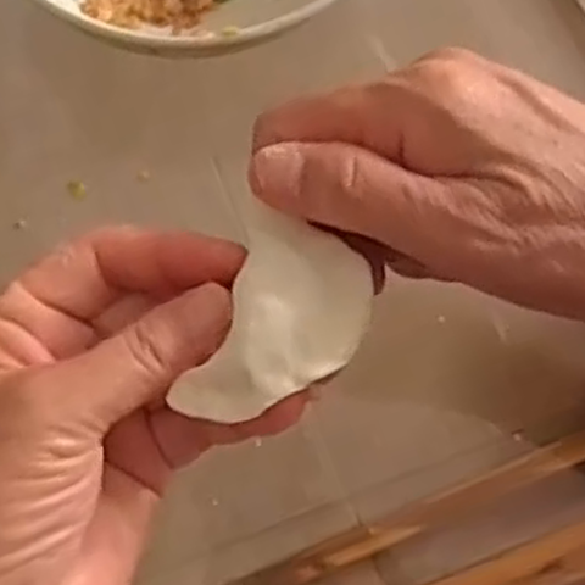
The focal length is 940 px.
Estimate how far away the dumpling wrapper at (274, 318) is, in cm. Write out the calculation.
Edge pixels: (305, 222), (213, 423)
Physical size ≈ 5.7 cm
Size in the image = √((305 − 213)² + (423 − 222)²) = 221 px
Distance = focal length × physical size / size in the image = 940 × 5.7 / 221 = 24.2 cm
